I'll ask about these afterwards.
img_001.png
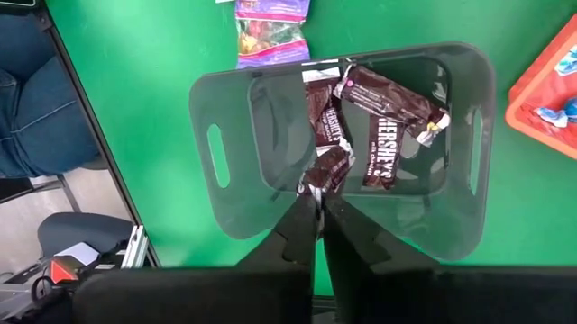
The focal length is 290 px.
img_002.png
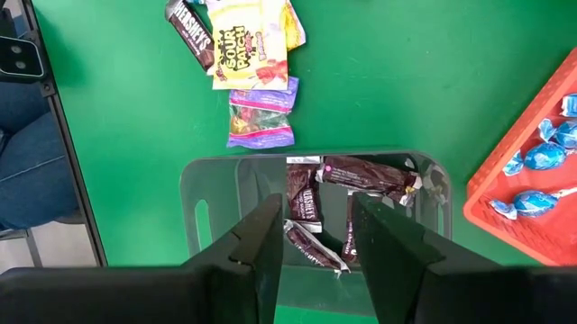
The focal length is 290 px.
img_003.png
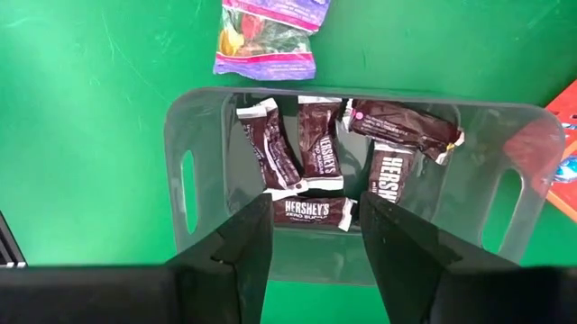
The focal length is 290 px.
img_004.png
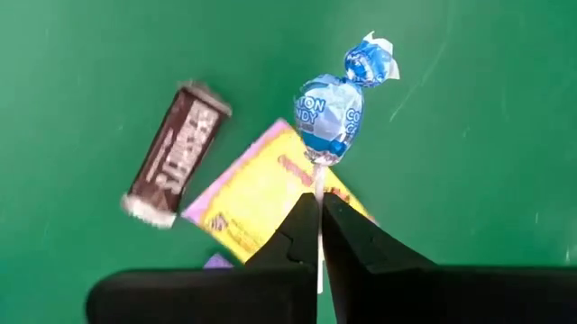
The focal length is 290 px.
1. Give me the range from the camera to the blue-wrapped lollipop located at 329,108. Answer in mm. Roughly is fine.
About 84 mm
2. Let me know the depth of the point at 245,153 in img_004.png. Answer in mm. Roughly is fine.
About 163 mm
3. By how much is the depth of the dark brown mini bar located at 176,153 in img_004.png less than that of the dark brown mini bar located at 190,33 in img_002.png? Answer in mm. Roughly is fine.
135 mm
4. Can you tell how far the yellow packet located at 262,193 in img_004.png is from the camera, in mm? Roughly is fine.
About 158 mm
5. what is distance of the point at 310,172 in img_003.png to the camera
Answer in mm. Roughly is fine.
About 220 mm
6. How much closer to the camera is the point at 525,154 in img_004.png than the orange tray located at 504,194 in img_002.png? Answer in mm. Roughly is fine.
64 mm
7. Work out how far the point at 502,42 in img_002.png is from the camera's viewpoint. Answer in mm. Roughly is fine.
About 224 mm
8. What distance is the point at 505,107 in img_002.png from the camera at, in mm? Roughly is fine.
About 230 mm
